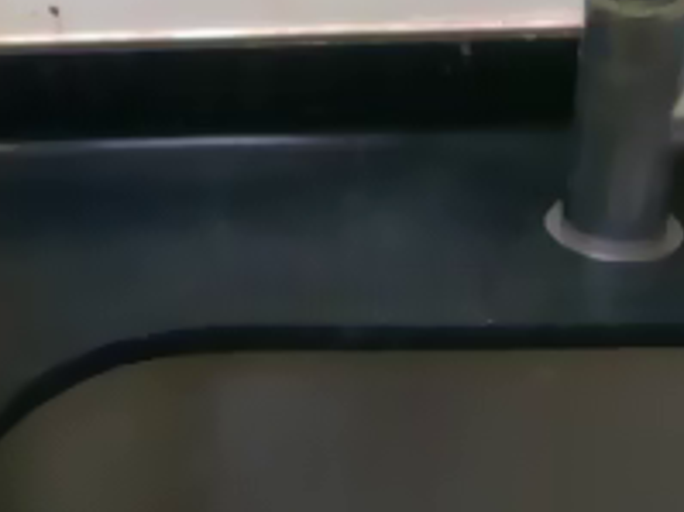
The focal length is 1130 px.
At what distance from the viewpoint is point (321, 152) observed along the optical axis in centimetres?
49.1

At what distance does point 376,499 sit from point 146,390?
87 mm

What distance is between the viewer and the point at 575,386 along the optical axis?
0.406m

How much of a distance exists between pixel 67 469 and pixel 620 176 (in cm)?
22.1

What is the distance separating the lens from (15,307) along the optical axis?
394mm

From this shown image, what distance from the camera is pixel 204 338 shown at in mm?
383

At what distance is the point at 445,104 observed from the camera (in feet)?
1.633

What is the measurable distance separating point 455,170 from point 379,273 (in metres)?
0.084

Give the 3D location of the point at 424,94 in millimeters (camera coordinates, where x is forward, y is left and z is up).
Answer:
(494, -34, 70)

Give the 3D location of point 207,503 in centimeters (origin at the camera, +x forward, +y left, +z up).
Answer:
(39.6, 4.7, -8.5)

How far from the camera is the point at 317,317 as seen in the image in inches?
15.46

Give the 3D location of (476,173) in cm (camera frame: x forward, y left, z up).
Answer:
(48.0, -5.4, 3.5)

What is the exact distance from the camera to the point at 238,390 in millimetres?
388

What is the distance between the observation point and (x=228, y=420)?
389 mm

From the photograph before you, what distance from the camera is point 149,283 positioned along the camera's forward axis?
40.7cm
